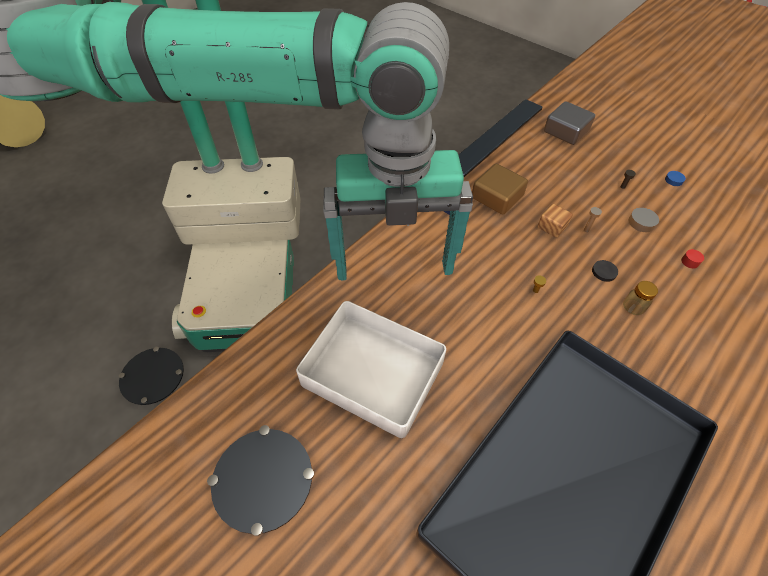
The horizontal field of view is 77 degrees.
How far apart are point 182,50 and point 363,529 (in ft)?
2.063

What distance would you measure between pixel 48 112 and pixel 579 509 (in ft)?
10.314

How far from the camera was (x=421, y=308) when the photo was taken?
0.906 m

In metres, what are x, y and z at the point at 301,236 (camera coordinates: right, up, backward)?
(-0.363, 0.226, -2.106)

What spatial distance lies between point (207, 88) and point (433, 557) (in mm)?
641

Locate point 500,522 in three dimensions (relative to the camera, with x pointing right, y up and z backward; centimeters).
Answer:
(16.7, -33.6, -68.7)

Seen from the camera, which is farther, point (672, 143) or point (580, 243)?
point (672, 143)

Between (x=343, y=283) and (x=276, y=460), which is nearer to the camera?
(x=276, y=460)

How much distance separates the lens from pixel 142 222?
2150 millimetres

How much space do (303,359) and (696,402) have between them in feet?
2.156

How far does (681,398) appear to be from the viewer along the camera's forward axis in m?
0.803

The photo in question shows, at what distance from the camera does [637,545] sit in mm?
671

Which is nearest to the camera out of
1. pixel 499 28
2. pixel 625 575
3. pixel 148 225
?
pixel 625 575

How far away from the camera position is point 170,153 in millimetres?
2430

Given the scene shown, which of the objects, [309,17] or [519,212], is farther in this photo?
[519,212]

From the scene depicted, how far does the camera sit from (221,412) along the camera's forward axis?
785 millimetres

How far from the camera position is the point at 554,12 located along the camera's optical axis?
2893mm

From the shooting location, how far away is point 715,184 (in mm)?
1112

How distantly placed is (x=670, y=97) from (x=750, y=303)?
27.07 inches

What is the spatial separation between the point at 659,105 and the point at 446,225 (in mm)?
754

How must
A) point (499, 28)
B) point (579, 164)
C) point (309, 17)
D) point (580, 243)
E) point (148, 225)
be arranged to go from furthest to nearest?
point (499, 28) > point (148, 225) > point (579, 164) > point (580, 243) > point (309, 17)

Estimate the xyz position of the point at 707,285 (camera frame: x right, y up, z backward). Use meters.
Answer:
(0.636, 0.005, -0.942)

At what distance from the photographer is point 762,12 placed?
1610 mm
